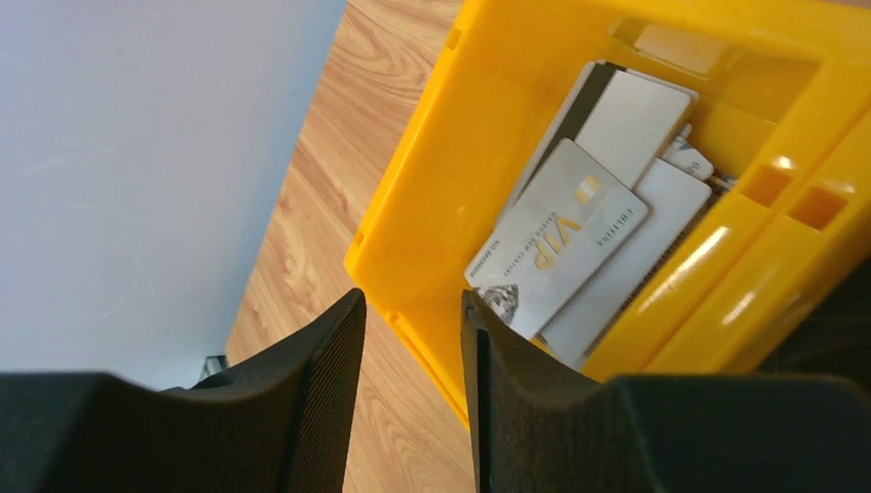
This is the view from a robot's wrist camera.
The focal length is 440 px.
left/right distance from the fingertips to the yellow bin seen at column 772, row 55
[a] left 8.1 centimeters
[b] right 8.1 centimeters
[b]
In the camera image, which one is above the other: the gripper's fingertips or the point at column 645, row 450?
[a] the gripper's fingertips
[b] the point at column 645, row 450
[a]
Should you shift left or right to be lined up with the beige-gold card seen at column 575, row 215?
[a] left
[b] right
[b]
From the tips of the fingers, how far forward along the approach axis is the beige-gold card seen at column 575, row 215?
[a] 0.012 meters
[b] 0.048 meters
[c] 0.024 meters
[b]
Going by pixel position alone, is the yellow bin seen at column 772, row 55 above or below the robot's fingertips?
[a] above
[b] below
[a]
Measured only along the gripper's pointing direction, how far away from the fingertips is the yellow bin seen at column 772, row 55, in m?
0.012 meters
